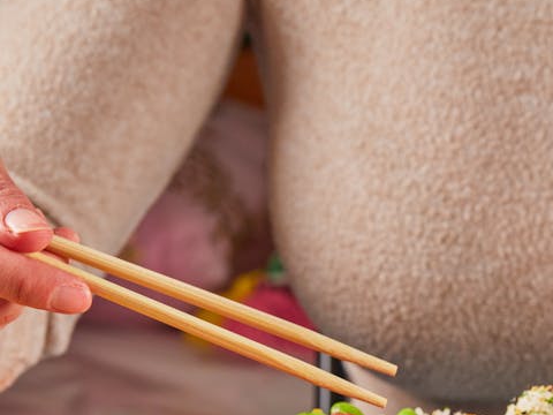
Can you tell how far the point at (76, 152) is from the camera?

I'd estimate 1044 mm.

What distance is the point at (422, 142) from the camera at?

I'd estimate 1058 mm.

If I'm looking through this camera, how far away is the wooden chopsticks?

I'd say 791 mm.

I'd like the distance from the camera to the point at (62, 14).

About 1047 mm.

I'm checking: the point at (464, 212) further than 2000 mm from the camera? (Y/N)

N

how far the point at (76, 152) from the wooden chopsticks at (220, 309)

About 284 mm apart.

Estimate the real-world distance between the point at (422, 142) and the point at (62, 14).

Approximately 178 mm.

